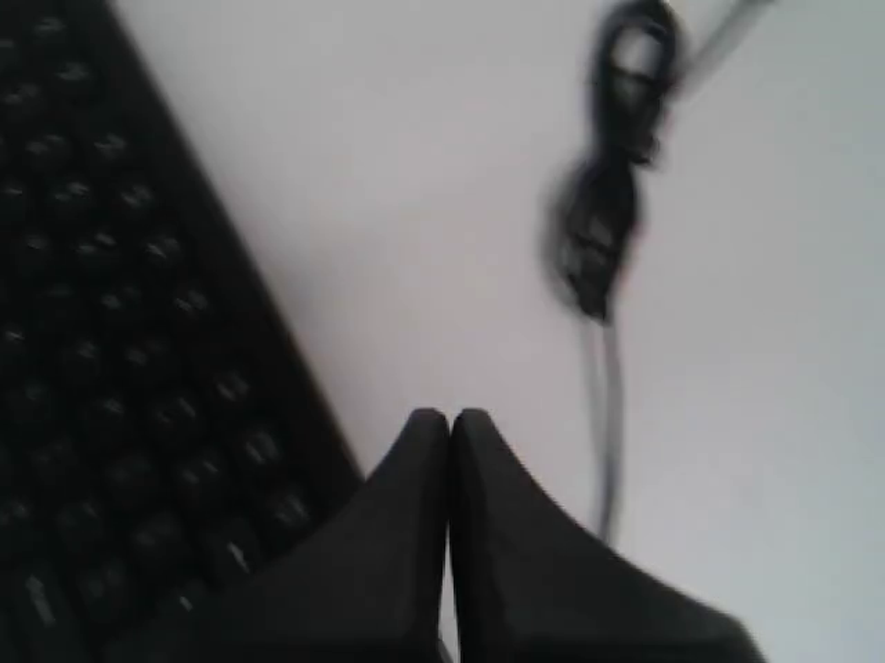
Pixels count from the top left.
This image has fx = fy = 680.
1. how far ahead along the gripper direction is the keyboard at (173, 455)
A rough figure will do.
7 cm.
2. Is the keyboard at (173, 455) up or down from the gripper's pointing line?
Down.
